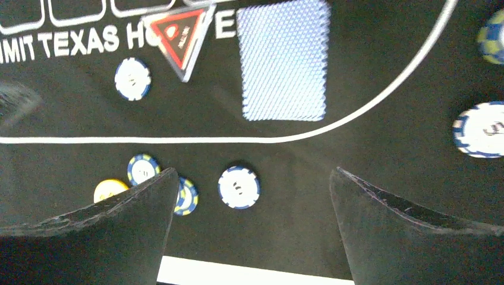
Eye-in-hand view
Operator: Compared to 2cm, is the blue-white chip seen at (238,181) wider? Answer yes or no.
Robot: yes
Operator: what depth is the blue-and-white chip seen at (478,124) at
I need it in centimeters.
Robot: 18.3cm
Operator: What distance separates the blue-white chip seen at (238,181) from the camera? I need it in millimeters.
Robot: 240mm
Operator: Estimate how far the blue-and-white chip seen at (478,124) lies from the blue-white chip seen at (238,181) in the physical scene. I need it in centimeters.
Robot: 19.2cm
